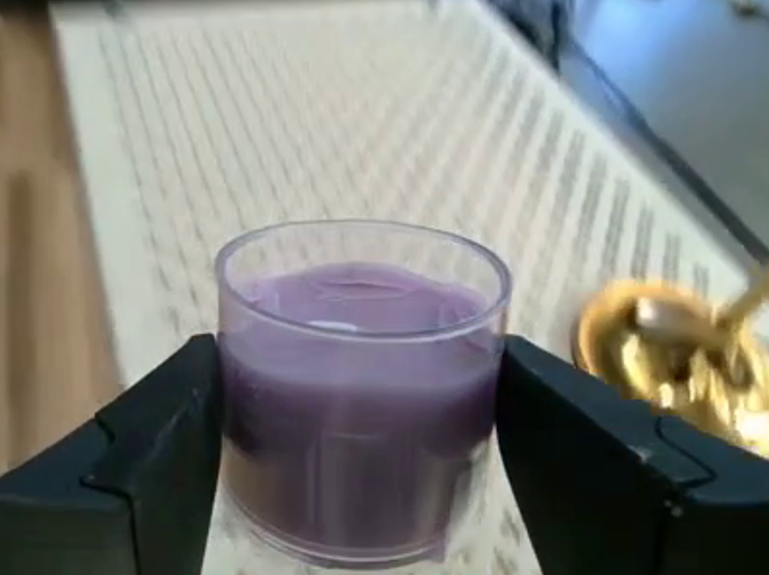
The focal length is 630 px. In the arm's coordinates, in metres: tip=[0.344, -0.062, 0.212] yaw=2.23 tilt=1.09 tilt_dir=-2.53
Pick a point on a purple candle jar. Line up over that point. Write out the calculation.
Purple candle jar: pixel (358, 386)
Spot straight below the gripper: (368, 360)
Gap right in the image ~ -0.005 m
Gap up in the image ~ -0.014 m
Image right, in the arm's axes = (cos(yaw), sin(yaw)) = (cos(2.23), sin(2.23)) = (-0.612, 0.790)
Image up, in the arm's axes = (-sin(yaw), cos(yaw)) = (-0.790, -0.612)
Move = gap right * image right + gap up * image up = -0.005 * (-0.612, 0.790) + (-0.014) * (-0.790, -0.612) = (0.014, 0.005) m
New position = tip + move = (0.344, -0.062) + (0.014, 0.005) = (0.358, -0.057) m
Length of the move = sqrt(0.014**2 + 0.005**2) = 0.015 m
Lined up already (within 0.02 m)? 0.015 < 0.02, so yes
